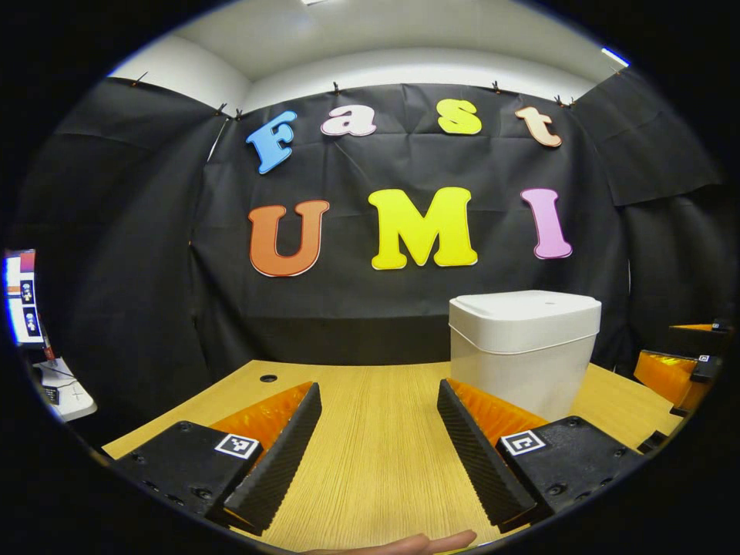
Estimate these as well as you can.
From this vantage point, how far off is the surface at (290,423)? 8.9 cm
Say the depth of the surface at (384,179). 73.5 cm
I want to know how far the surface at (289,226) is from the camera. 75.3 cm
